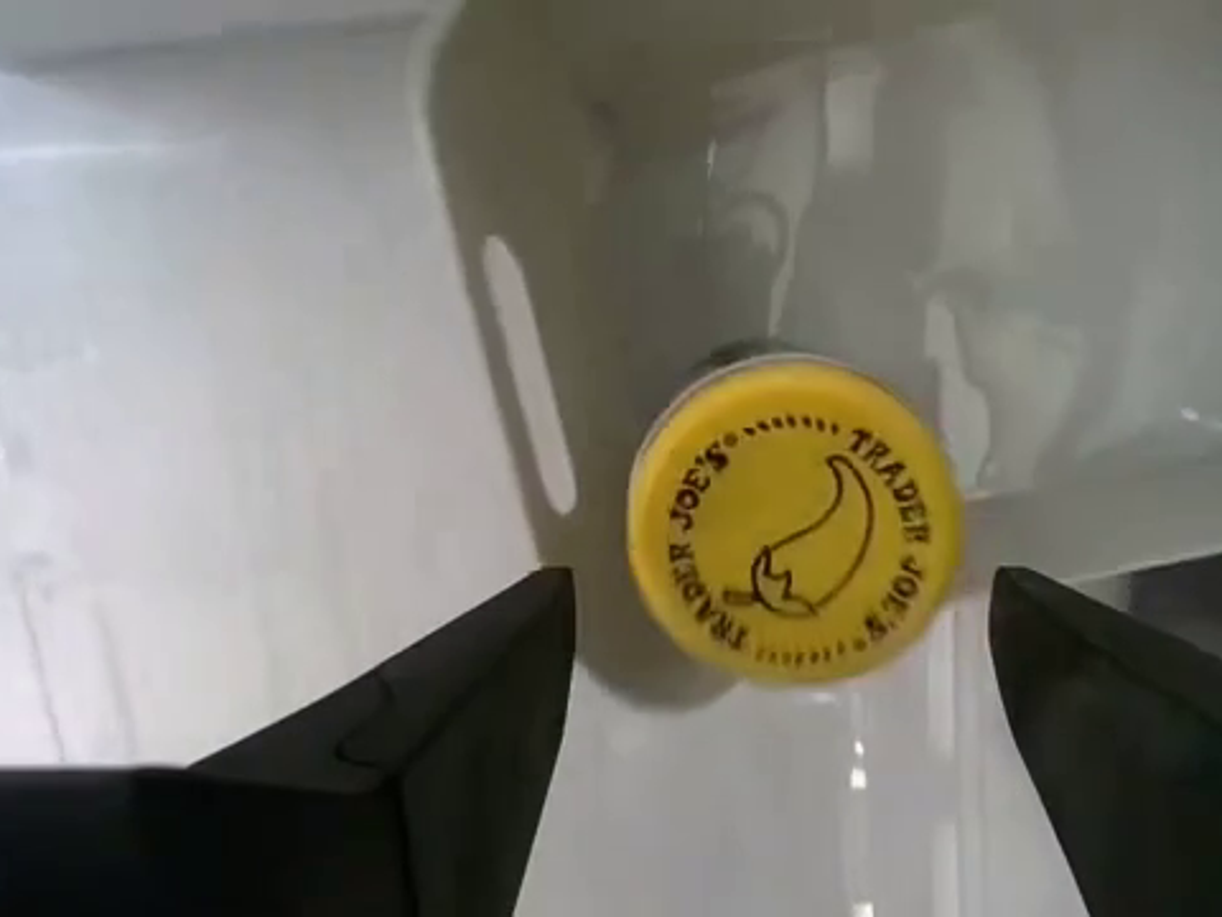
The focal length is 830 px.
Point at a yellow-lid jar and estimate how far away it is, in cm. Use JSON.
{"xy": [793, 513], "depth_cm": 11.8}
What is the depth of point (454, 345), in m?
0.228
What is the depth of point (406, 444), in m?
0.233
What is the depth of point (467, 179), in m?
0.144
